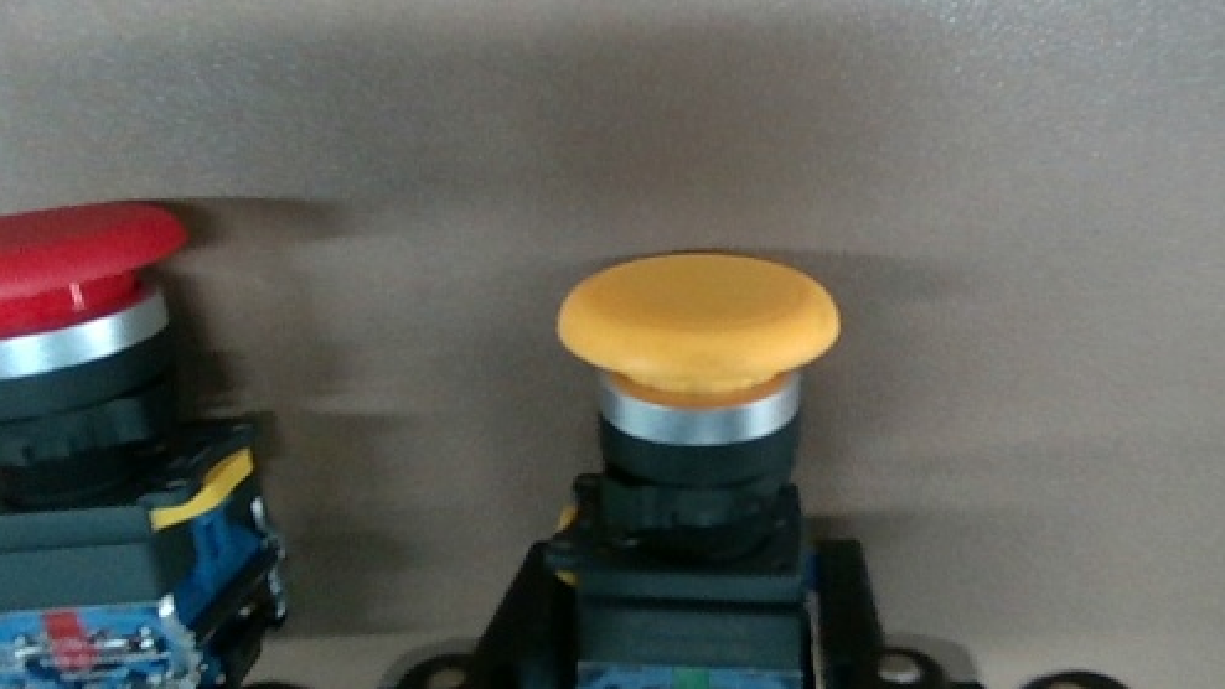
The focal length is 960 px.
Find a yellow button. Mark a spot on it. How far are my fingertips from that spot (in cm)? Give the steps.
Where the fingertips would meet: pixel (693, 591), depth ≈ 16.4 cm
Yellow button: pixel (678, 323), depth ≈ 13.2 cm
Ahead = object depth - fingertip depth = 13.2 - 16.4 = -3.2 cm
Right of the fingertips ≈ 0.0 cm
Down from the fingertips ≈ -4.9 cm
Distance = sqrt(ahead^2 + right^2 + down^2) = sqrt((-3.2)^2 + 0.0^2 + (-4.9)^2) = 5.9 cm
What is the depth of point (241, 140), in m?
0.15
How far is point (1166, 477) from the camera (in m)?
0.16
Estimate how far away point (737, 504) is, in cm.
13.5
